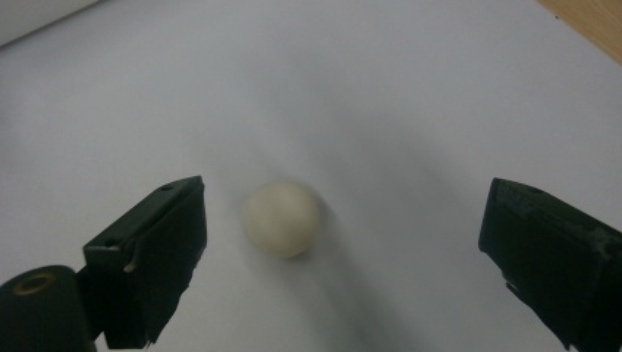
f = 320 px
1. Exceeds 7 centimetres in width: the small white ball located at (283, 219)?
Nope
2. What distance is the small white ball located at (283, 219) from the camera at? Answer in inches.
The depth is 6.0 inches.
